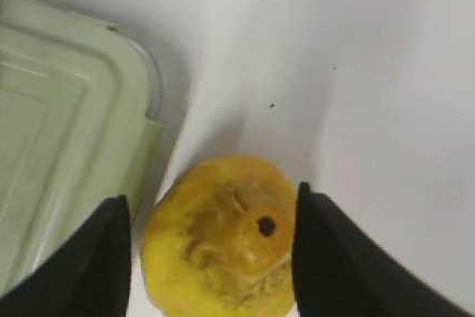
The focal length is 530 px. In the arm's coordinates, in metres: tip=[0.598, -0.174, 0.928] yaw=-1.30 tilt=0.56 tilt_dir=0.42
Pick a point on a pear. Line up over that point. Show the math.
Pear: at (220, 248)
Going straight down, the gripper lands at: (225, 210)
Offset right in the image ≈ -0.003 m
Offset up in the image ≈ -0.013 m
Image right, in the arm's axes = (cos(yaw), sin(yaw)) = (cos(-1.30), sin(-1.30)) = (0.267, -0.964)
Image up, in the arm's axes = (-sin(yaw), cos(yaw)) = (0.964, 0.267)
Move = offset right × image right + offset up × image up = -0.003 × (0.267, -0.964) + (-0.013) × (0.964, 0.267) = (-0.013, -0.001) m
New position = tip + move = (0.598, -0.174) + (-0.013, -0.001) = (0.585, -0.175) m
Length of the move = √((-0.013)² + (-0.001)²) = 0.013 m
Lined up before the move (within 0.02 m)? 0.013 < 0.02, so yes
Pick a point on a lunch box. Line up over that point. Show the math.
Lunch box: at (8, 167)
Going straight down, the gripper lands at: (225, 210)
Offset right in the image ≈ -0.085 m
Offset up in the image ≈ 0.015 m
Image right, in the arm's axes = (cos(yaw), sin(yaw)) = (cos(-1.30), sin(-1.30)) = (0.267, -0.964)
Image up, in the arm's axes = (-sin(yaw), cos(yaw)) = (0.964, 0.267)
Move = offset right × image right + offset up × image up = -0.085 × (0.267, -0.964) + 0.015 × (0.964, 0.267) = (-0.008, 0.086) m
New position = tip + move = (0.598, -0.174) + (-0.008, 0.086) = (0.590, -0.088) m
Length of the move = √((-0.008)² + 0.086²) = 0.086 m
Lined up before the move (within 0.02 m)? 0.086 ≥ 0.02, so no
